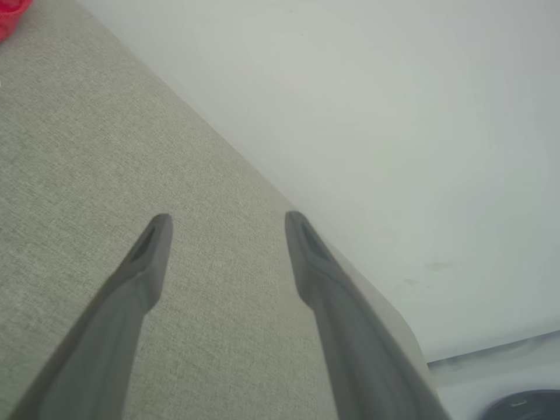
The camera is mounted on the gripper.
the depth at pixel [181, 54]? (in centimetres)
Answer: 52.5 cm
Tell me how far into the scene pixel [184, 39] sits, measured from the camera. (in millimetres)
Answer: 509 mm
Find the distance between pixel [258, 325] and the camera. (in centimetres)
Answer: 27.1 cm
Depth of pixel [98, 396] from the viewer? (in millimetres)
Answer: 52 mm
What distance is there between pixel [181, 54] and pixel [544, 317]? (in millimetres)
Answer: 1346 mm
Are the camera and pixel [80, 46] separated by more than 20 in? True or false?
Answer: False
